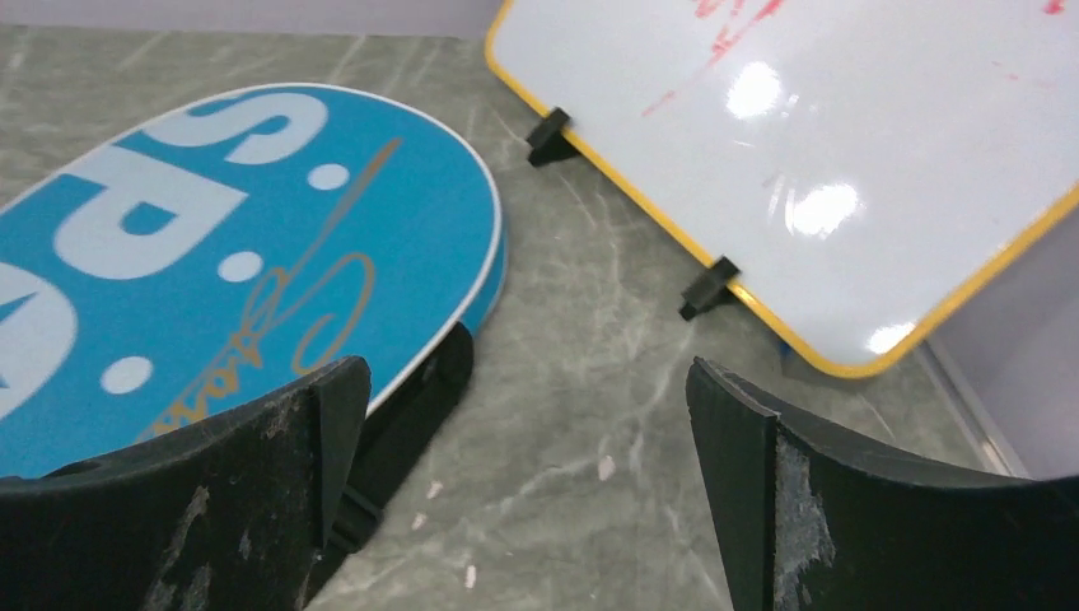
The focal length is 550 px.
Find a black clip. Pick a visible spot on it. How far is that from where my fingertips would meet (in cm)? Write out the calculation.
Where the fingertips would meet: pixel (528, 372), depth ~ 14.9 cm
Black clip: pixel (552, 149), depth ~ 37.5 cm
Ahead = object depth - fingertip depth = 37.5 - 14.9 = 22.6 cm
Right of the fingertips ~ 0.8 cm
Down from the fingertips ~ -12.3 cm
Straight-line distance = sqrt(ahead**2 + right**2 + down**2) = sqrt(22.6**2 + 0.8**2 + (-12.3)**2) = 25.7 cm
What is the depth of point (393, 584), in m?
0.218
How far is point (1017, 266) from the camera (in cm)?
31.3
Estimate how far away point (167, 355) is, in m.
0.232
